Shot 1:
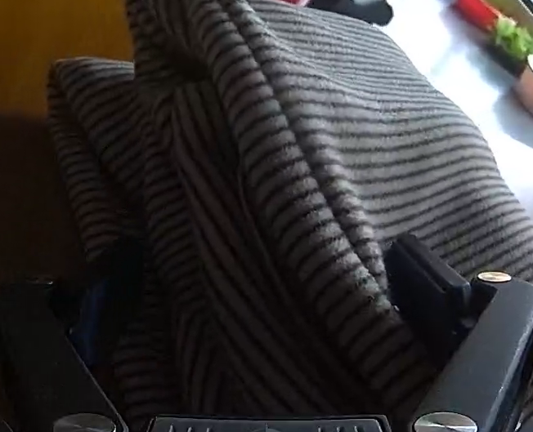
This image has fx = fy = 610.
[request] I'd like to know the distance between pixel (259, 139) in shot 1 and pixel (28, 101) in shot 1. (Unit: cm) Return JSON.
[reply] {"result_cm": 11.8}
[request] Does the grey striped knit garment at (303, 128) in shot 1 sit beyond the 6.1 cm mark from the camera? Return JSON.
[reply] {"result": true}
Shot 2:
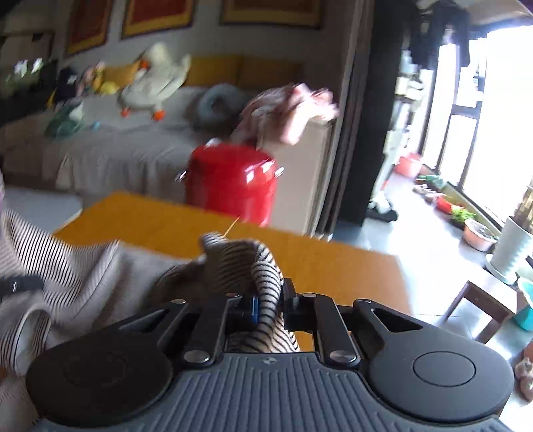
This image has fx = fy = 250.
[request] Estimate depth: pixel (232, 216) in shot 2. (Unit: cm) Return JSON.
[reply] {"result_cm": 63.8}
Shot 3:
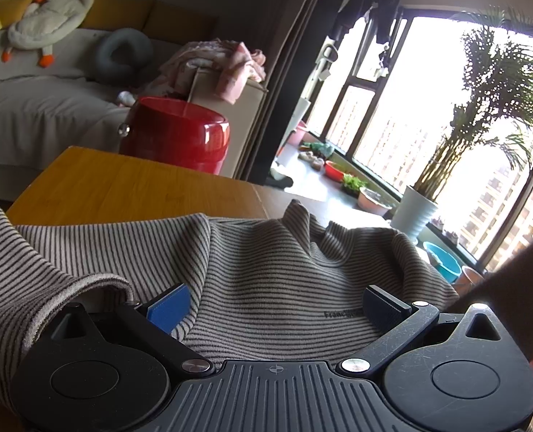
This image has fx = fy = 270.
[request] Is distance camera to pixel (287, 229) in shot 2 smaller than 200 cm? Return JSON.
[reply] {"result": true}
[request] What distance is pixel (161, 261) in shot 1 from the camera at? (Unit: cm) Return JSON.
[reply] {"result_cm": 13.3}
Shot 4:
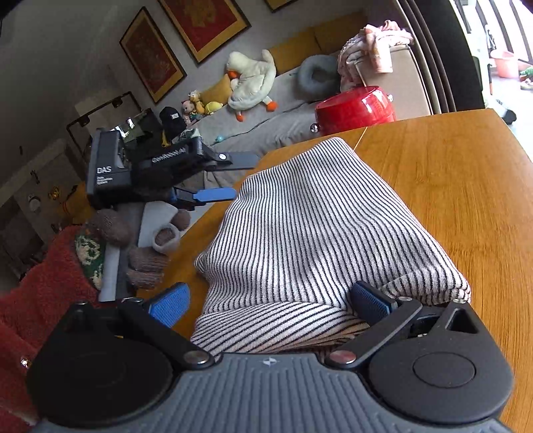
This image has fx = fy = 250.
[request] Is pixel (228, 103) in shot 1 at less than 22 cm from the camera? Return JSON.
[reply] {"result": true}
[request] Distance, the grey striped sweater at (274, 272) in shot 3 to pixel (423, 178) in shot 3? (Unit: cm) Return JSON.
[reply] {"result_cm": 199.7}
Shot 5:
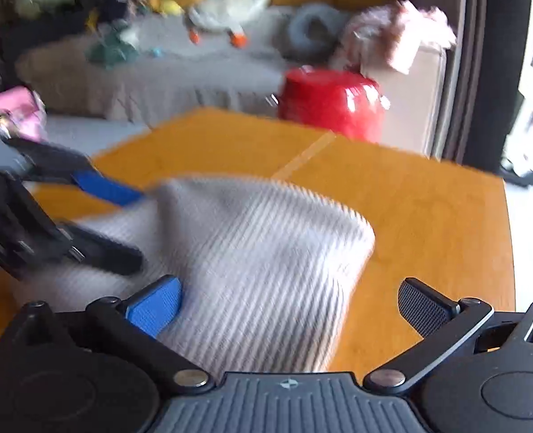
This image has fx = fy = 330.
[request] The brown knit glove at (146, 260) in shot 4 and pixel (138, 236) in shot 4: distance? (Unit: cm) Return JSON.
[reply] {"result_cm": 2.5}
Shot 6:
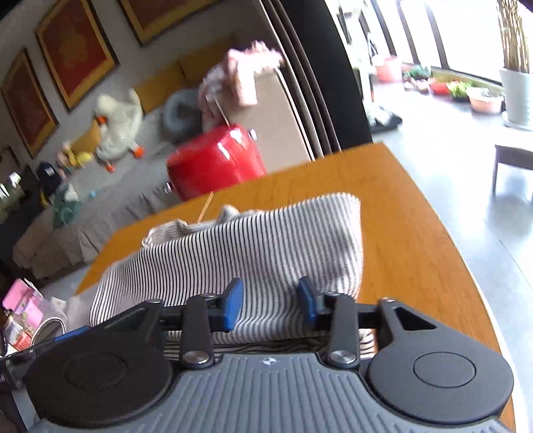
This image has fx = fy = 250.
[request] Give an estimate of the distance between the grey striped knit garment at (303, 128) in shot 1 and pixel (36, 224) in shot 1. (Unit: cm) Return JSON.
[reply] {"result_cm": 9.5}
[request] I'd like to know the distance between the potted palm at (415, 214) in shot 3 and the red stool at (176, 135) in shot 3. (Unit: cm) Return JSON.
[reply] {"result_cm": 175.9}
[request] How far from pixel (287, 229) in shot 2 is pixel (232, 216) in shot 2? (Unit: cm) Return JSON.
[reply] {"result_cm": 36.9}
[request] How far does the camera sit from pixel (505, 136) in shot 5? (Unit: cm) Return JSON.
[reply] {"result_cm": 119.5}
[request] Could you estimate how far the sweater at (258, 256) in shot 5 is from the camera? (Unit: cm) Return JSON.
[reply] {"result_cm": 17.0}
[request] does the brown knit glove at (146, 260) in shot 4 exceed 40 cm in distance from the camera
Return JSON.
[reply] {"result": false}
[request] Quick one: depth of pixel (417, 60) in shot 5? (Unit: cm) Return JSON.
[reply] {"result_cm": 79.2}
